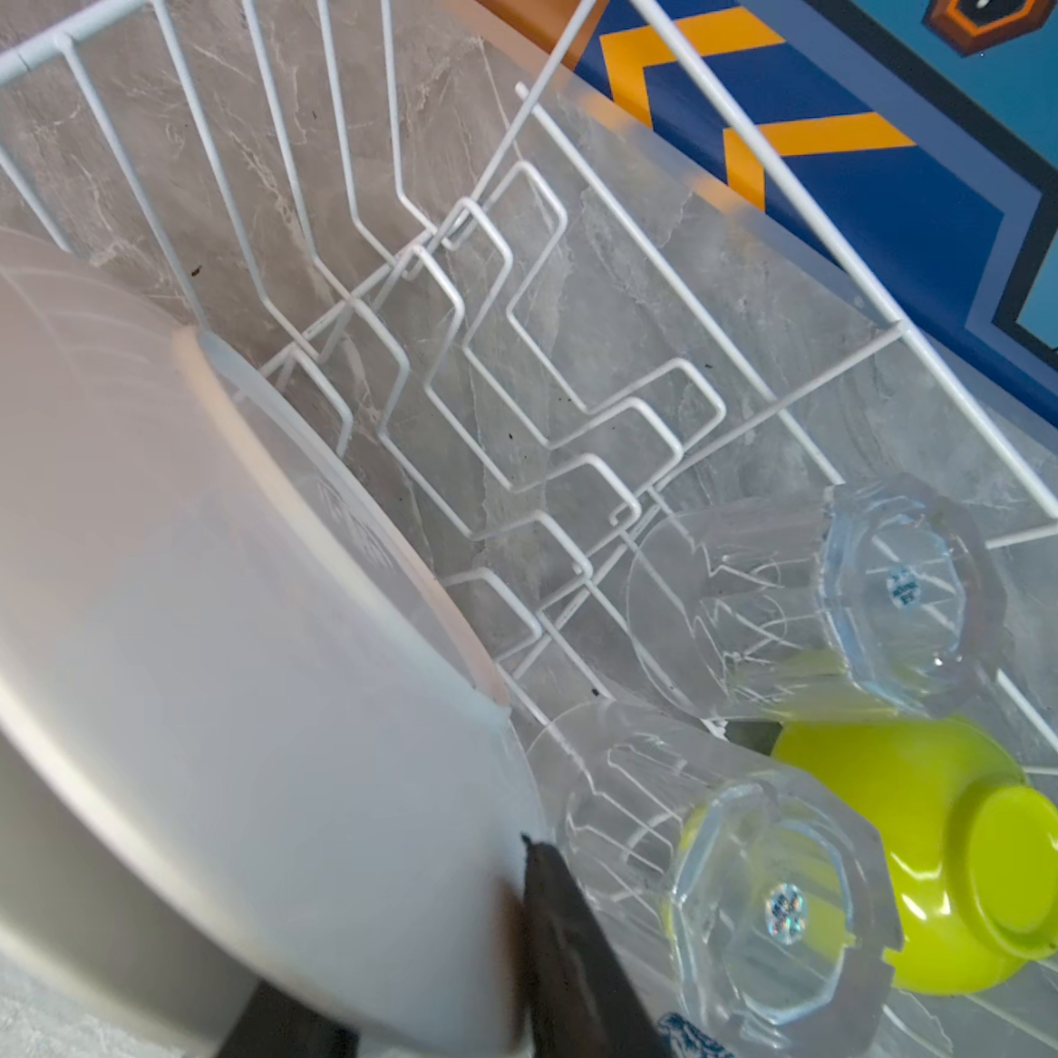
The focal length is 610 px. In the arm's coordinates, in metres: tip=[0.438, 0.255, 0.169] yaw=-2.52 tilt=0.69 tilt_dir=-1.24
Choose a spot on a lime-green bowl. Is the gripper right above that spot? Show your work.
Lime-green bowl: pixel (948, 849)
Spot straight below the gripper: (434, 876)
Offset right in the picture ≈ 0.199 m
Offset up in the picture ≈ -0.030 m, after correcting for the viewing angle (in raw pixels, the point is above the landing spot)
Picture right, in the arm's axes = (cos(yaw), sin(yaw)) = (cos(-2.52), sin(-2.52)) = (-0.813, -0.582)
Picture up, in the arm's axes = (-sin(yaw), cos(yaw)) = (0.582, -0.813)
Move = offset right × picture right + offset up × picture up = 0.199 × (-0.813, -0.582) + (-0.030) × (0.582, -0.813) = (-0.179, -0.091) m
New position = tip + move = (0.438, 0.255) + (-0.179, -0.091) = (0.259, 0.164) m
Length of the move = √((-0.179)² + (-0.091)²) = 0.201 m
Lined up (within 0.02 m)? 0.201 ≥ 0.02, so no
